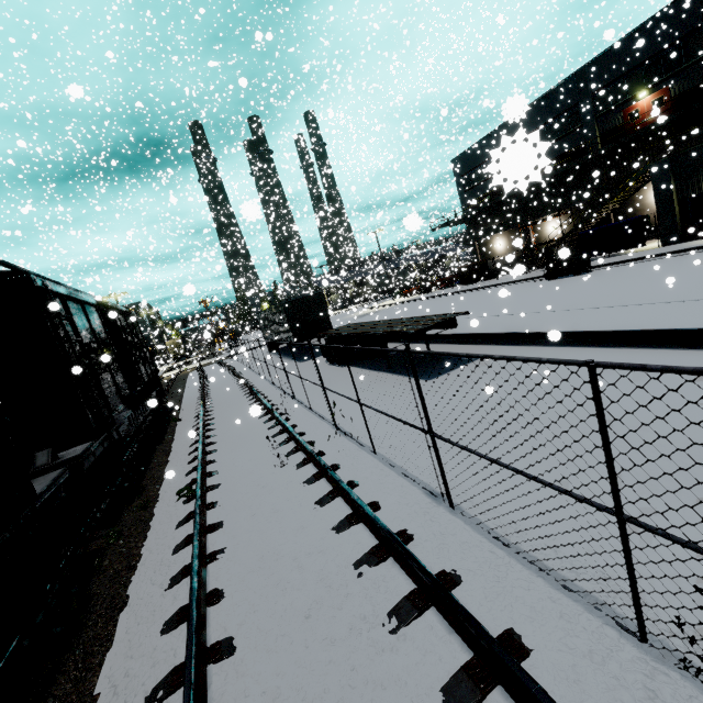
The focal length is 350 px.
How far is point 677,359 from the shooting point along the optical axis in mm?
7266

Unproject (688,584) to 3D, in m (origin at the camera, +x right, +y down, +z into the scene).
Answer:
(2.62, 1.81, 2.73)

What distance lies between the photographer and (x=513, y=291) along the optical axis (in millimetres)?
23750

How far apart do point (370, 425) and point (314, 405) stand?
3142 millimetres

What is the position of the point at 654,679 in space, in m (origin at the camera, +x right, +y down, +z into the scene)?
(1.86, 2.02, 2.17)

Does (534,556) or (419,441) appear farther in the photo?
(419,441)

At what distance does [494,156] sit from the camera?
1.15 meters

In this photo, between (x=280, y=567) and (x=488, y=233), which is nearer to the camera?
(x=280, y=567)

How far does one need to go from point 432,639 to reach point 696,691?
63.0 inches

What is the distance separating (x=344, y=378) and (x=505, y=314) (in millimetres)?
7381

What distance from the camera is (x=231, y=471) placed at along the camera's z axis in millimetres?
7305

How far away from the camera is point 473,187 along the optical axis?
42.6 meters

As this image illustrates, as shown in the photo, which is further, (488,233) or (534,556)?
(488,233)

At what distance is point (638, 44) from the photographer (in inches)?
331

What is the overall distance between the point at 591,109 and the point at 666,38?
547 centimetres

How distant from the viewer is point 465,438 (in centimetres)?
639

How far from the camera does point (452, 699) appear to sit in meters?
2.38

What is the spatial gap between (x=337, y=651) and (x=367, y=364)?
13.2m

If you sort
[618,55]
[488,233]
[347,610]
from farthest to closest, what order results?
[488,233], [618,55], [347,610]

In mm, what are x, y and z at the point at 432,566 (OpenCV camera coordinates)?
(797, 2120, 3471)

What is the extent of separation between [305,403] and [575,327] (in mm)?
8191

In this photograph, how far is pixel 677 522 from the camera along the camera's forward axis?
130 inches

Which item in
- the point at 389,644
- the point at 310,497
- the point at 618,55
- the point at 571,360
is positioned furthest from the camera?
the point at 618,55
